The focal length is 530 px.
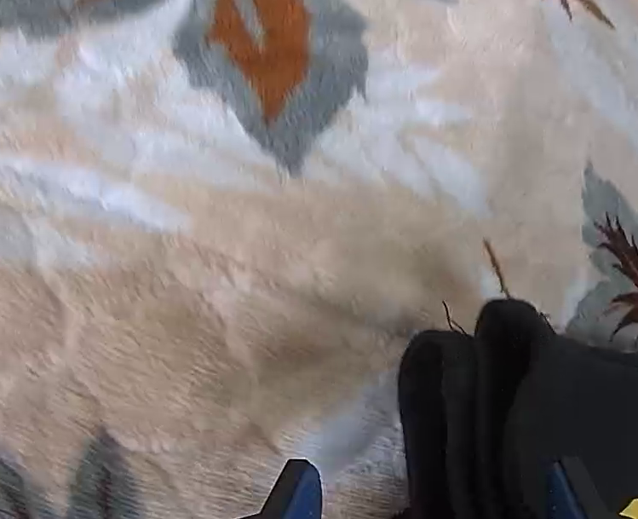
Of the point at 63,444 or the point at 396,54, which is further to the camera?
the point at 396,54

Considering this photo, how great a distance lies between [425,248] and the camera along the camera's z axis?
15.1cm

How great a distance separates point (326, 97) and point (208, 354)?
0.246ft

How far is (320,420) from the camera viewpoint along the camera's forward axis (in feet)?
0.42

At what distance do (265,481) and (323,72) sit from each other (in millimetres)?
109

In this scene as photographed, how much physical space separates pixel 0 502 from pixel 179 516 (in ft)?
0.14

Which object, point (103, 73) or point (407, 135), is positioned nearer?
point (103, 73)

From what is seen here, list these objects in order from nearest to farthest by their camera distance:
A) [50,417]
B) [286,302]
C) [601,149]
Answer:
[50,417] → [286,302] → [601,149]

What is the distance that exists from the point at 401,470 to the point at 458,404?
1.25 inches

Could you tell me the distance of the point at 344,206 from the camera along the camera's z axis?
0.454 feet

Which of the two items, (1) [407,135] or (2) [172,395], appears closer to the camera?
(2) [172,395]

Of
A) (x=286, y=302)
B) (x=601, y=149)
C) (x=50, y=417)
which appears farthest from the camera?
(x=601, y=149)

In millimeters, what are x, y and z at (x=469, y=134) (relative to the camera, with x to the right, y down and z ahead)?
(49, -43, 170)

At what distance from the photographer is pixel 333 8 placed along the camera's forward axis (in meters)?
0.15

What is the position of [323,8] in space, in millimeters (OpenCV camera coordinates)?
(-2, -75, 145)

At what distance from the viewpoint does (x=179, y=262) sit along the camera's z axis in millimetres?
115

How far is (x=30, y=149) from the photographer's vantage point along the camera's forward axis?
0.333ft

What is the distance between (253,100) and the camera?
0.13 m

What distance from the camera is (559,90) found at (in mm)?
208

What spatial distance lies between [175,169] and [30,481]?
75 millimetres

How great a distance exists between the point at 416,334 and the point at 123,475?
0.285 ft

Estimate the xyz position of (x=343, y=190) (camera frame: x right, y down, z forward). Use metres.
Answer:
(0.006, -0.018, 0.139)

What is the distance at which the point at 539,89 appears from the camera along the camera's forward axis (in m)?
0.20
